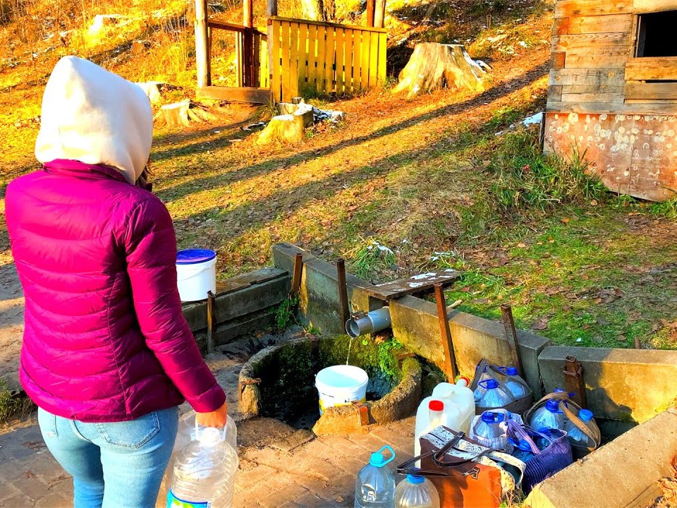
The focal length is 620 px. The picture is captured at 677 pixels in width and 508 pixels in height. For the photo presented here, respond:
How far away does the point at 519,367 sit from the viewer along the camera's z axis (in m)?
3.75

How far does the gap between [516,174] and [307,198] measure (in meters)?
2.35

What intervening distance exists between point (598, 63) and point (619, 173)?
1.19 metres

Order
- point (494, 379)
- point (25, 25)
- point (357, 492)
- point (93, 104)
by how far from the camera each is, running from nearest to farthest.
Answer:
point (93, 104) < point (357, 492) < point (494, 379) < point (25, 25)

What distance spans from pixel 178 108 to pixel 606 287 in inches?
363

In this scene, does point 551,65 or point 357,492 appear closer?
point 357,492

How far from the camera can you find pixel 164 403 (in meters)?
1.96

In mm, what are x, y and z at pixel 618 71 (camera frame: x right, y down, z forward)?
(2906, -1894, 6359)

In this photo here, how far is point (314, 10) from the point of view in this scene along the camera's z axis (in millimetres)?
13735

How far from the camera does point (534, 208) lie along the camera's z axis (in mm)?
6306

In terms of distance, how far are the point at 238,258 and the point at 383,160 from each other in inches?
108

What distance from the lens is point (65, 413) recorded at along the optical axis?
1913 mm

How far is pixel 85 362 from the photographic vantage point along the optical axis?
1.89m

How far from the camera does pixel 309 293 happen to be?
5374mm

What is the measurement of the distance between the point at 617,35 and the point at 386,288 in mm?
3922

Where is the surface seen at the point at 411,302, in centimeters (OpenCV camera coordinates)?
(53, 35, 450)

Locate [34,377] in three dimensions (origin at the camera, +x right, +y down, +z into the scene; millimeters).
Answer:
(-962, 390, 2001)

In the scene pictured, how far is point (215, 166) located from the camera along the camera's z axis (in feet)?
30.4

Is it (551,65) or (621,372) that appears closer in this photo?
(621,372)

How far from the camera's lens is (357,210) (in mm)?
6567

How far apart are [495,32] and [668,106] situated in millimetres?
8405

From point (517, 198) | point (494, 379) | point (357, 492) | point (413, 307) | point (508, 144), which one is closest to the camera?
point (357, 492)

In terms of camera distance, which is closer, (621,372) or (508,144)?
(621,372)
